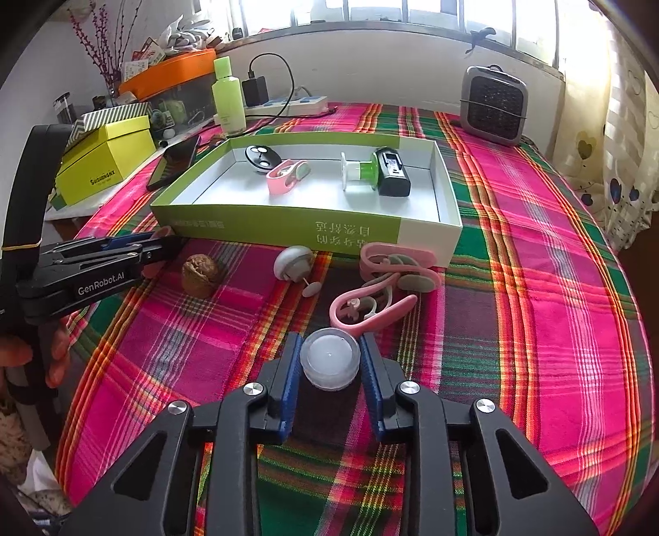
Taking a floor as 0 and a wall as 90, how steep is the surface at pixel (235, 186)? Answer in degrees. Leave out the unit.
1
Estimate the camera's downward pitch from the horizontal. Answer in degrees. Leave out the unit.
49
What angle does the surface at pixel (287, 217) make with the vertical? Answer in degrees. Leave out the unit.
1
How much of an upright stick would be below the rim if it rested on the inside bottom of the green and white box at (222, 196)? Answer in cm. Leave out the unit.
3.5
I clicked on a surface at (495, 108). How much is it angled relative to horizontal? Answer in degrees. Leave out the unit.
83
